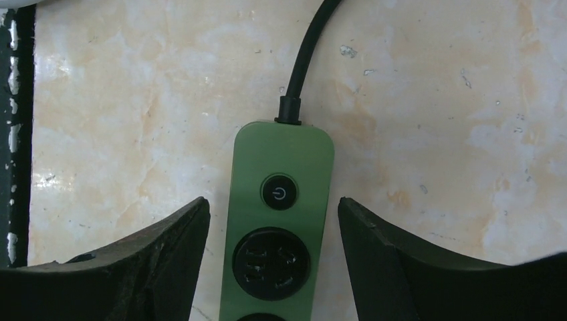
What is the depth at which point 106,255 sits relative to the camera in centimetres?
7.5

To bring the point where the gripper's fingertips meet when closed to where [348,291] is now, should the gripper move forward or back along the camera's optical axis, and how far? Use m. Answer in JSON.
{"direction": "forward", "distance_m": 0.021}

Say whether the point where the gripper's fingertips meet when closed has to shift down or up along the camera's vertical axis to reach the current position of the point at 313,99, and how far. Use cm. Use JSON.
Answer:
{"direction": "up", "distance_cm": 5.4}

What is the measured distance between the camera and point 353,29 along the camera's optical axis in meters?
0.149

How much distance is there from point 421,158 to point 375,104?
0.128 feet

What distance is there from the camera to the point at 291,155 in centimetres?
12.9

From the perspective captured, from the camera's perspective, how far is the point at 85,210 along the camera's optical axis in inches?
6.47

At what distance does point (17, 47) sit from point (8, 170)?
2.65 inches

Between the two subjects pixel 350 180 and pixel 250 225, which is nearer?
pixel 250 225

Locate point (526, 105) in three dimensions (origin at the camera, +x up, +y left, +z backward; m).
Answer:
(0.031, -0.130, -0.153)

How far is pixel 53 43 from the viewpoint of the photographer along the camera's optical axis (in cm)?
15.2

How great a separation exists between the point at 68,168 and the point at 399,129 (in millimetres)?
185

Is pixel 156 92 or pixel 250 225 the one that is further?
pixel 156 92

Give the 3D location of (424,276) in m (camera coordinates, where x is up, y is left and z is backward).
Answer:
(-0.025, -0.030, -0.062)

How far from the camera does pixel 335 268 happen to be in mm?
168

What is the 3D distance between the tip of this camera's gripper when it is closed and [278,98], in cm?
5.5

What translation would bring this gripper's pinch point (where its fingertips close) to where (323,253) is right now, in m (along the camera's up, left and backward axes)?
(-0.032, -0.027, -0.017)

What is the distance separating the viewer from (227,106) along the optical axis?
155 mm

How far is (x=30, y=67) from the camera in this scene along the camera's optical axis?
0.503 feet

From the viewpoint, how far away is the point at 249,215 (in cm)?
13.3

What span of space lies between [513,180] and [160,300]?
183 mm

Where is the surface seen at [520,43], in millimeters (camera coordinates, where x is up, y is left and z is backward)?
(62, -123, -149)

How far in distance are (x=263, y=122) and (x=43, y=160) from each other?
0.131 m
